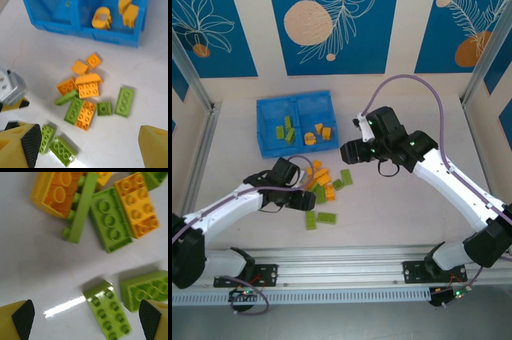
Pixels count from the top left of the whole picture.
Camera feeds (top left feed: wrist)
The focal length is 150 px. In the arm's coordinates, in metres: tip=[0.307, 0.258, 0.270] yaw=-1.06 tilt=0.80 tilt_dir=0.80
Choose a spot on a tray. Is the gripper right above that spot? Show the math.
Tray: at (62, 25)
Going straight down, the gripper lands at: (120, 126)
Offset right in the picture ≈ -0.130 m
Offset up in the picture ≈ 0.248 m
Picture right, in the arm's axes = (cos(yaw), sin(yaw)) = (cos(-1.06), sin(-1.06)) = (0.489, -0.872)
Picture up, in the arm's axes = (-sin(yaw), cos(yaw)) = (0.872, 0.489)
Move = offset right · picture right + offset up · picture up = -0.130 · (0.489, -0.872) + 0.248 · (0.872, 0.489) = (0.153, 0.235) m
Target = tip + move = (0.307, 0.258) + (0.153, 0.235) = (0.460, 0.493) m
Length of the move = √(0.153² + 0.235²) = 0.280 m
Lined up (within 0.02 m)? 0.280 ≥ 0.02, so no
